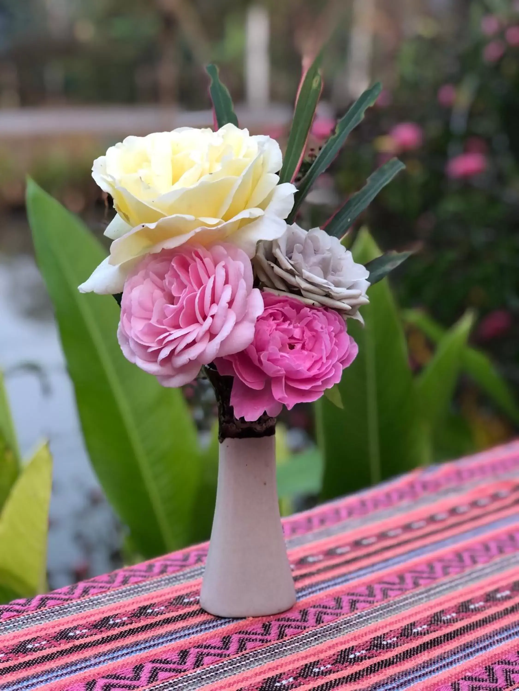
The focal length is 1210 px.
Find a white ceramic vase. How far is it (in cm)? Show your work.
Location: (247, 535)
Opposite edges: (247, 439), (247, 616)
Apparent size = 616 - 439 = 177 px
Actual size: about 9.0 cm
Depth = focal length * actual size / apparent size = 1210 * 9.0 / 177 = 61.5 cm
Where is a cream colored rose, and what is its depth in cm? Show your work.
Location: (187, 195)
Opposite edges: (106, 228), (279, 168)
Apparent size = sqrt((279 - 106)^2 + (228 - 168)^2) = 183 px
Actual size: about 8.4 cm
Depth = focal length * actual size / apparent size = 1210 * 8.4 / 183 = 55.5 cm
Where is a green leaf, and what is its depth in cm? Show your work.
Location: (115, 390)
Opposite edges: (30, 180), (176, 545)
Apparent size = sqrt((176 - 30)^2 + (545 - 180)^2) = 393 px
Actual size: about 29.5 cm
Depth = focal length * actual size / apparent size = 1210 * 29.5 / 393 = 90.8 cm
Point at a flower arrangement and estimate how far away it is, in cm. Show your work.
Location: (237, 303)
Opposite edges: (212, 66), (254, 613)
Apparent size = sqrt((254 - 212)^2 + (613 - 66)^2) = 549 px
Actual size: about 25.4 cm
Depth = focal length * actual size / apparent size = 1210 * 25.4 / 549 = 56.0 cm
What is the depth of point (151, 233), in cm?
55.0
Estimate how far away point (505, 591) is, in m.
0.669
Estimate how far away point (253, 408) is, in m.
0.566
